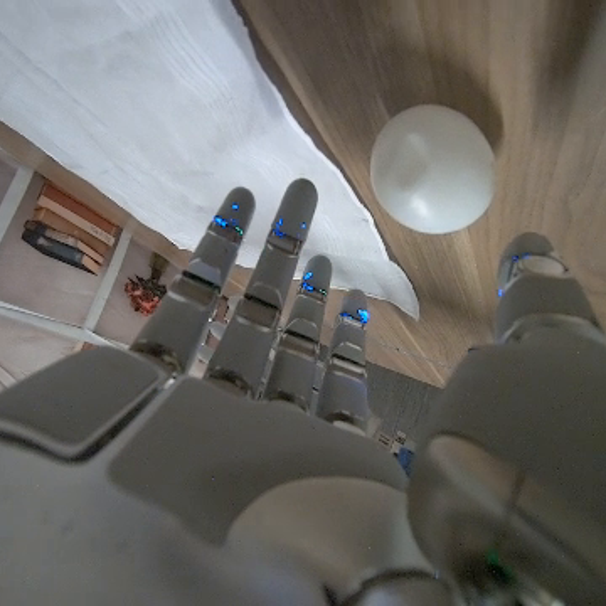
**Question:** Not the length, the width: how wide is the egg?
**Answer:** Close to 44 millimeters.

